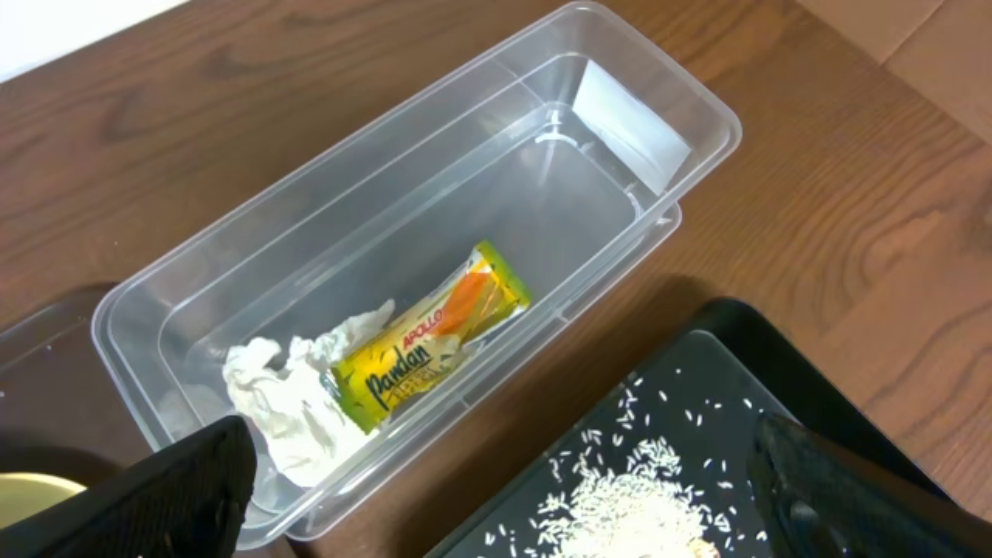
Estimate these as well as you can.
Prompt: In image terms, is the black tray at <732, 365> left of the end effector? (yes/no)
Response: No.

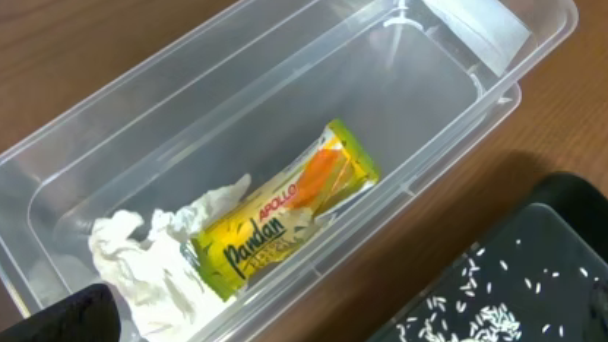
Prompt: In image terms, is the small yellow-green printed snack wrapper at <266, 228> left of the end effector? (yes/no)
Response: Yes.

